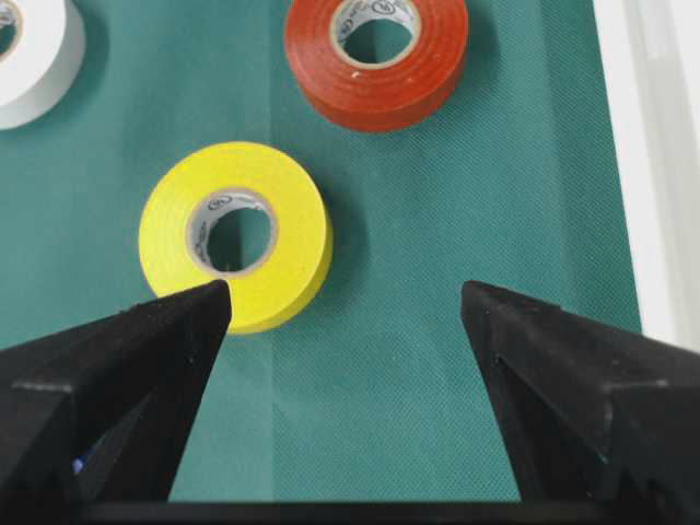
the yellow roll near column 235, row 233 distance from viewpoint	29.3 cm.
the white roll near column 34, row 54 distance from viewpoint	30.7 cm.
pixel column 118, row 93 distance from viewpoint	31.7 cm.
